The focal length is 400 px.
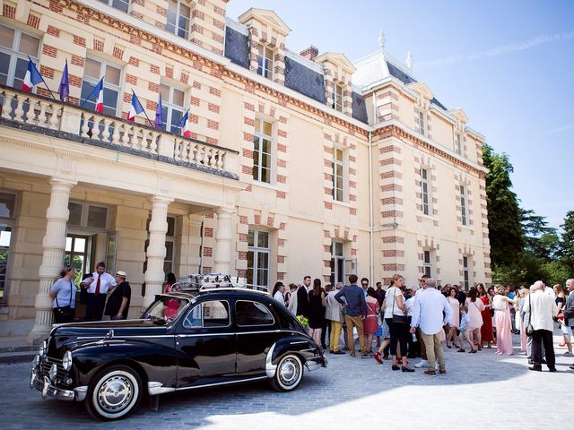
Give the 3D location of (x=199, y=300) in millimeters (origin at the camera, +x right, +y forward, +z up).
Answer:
(-1224, 5582, -1199)

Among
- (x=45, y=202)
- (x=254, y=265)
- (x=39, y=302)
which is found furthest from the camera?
(x=254, y=265)

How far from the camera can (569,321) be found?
28.1 ft

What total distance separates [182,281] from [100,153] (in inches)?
143

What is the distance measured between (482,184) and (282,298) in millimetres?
17888

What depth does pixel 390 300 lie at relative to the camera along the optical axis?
820cm

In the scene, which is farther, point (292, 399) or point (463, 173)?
point (463, 173)

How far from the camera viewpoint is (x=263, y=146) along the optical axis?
47.5ft

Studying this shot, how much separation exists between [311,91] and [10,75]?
1038cm

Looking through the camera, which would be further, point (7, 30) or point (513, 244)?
point (513, 244)

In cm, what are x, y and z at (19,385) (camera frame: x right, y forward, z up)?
(-390, 580, -249)

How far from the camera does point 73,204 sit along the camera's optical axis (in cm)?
1025

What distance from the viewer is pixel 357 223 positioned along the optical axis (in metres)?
16.9

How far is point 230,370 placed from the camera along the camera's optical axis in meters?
5.50

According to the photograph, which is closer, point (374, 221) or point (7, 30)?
point (7, 30)

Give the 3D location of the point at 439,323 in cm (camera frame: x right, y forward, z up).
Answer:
(286, 745, -203)

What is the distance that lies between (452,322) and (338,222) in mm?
6536

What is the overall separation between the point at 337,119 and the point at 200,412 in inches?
550

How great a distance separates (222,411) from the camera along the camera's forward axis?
4957 mm

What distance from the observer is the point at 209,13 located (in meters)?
12.8

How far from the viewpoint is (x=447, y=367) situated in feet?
27.2

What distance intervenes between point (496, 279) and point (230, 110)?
37.4m

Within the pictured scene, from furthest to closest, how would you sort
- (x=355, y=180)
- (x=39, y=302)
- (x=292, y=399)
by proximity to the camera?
(x=355, y=180)
(x=39, y=302)
(x=292, y=399)
